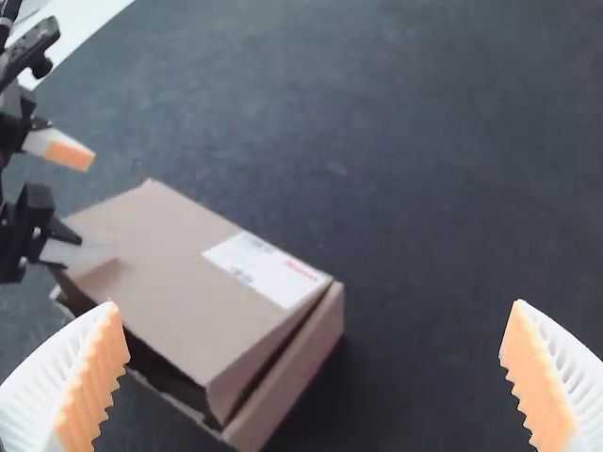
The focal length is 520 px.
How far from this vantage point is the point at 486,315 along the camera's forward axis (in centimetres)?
40.4

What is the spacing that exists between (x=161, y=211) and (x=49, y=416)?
286 mm

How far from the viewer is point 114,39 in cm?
66.4

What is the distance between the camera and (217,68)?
0.595 m

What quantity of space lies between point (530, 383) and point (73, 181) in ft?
1.699

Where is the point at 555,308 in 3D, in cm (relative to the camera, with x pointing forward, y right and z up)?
(40.2, 21.5, -6.2)

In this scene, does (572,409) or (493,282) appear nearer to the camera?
(572,409)

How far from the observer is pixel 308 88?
1.841 ft

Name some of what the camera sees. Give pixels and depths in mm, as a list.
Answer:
- slanted lid (180, 282): 309 mm
- box wall (293, 368): 324 mm

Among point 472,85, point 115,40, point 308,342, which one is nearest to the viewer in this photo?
point 308,342

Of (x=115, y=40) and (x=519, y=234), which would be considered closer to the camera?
(x=519, y=234)

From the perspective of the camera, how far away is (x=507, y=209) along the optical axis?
460mm

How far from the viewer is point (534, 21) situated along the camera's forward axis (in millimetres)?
638

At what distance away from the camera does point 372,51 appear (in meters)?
0.596

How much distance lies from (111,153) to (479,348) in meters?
0.423

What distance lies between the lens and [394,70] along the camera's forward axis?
57.3cm

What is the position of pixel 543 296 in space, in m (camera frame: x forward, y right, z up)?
(0.409, 0.205, -0.051)

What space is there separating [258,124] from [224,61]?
12.9 centimetres
